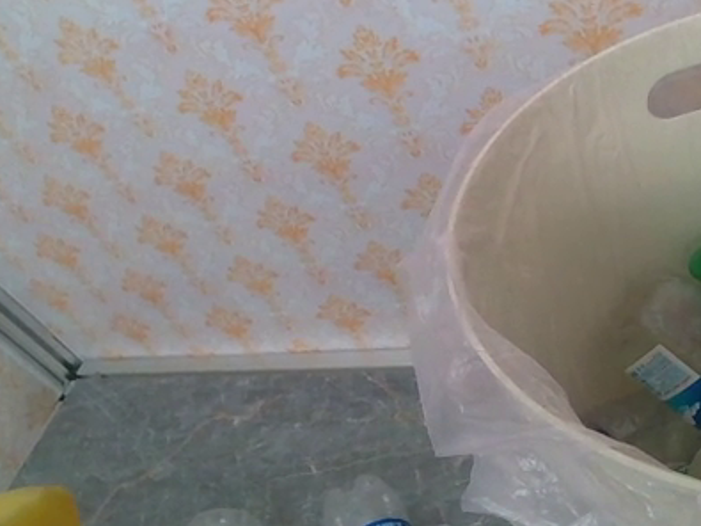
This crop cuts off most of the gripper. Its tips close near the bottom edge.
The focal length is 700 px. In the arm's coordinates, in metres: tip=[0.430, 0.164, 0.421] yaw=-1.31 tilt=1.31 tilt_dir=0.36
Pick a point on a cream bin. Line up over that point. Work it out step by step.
Cream bin: at (563, 267)
Going straight down, the gripper lands: below the picture
Gap right in the picture ~ 0.009 m
Gap up in the picture ~ 0.245 m
Picture right, in the arm's axes = (cos(yaw), sin(yaw)) = (cos(-1.31), sin(-1.31)) = (0.258, -0.966)
Picture up, in the arm's axes = (-sin(yaw), cos(yaw)) = (0.966, 0.258)
Move = gap right * picture right + gap up * picture up = 0.009 * (0.258, -0.966) + 0.245 * (0.966, 0.258) = (0.239, 0.055) m
Target = tip + move = (0.430, 0.164) + (0.239, 0.055) = (0.669, 0.219) m
Distance to move = sqrt(0.239**2 + 0.055**2) = 0.245 m
Already lined up (within 0.02 m)? 0.245 >= 0.02, so no
